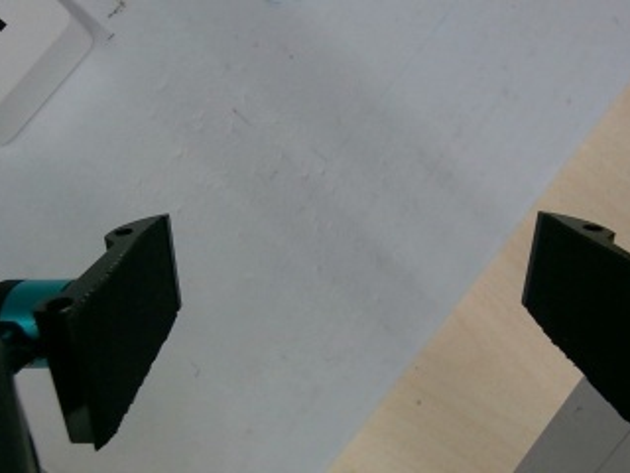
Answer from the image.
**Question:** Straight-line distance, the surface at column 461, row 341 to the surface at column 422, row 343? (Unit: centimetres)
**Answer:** 3.7 centimeters

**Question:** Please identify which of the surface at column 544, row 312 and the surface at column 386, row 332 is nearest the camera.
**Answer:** the surface at column 544, row 312

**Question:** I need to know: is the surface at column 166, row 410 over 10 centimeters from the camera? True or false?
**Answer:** true

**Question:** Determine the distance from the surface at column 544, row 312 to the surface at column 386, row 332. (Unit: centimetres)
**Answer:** 18.0 centimeters

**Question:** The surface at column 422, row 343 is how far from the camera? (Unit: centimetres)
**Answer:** 27.6 centimeters

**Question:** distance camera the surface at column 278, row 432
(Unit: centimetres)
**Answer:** 26.6 centimeters

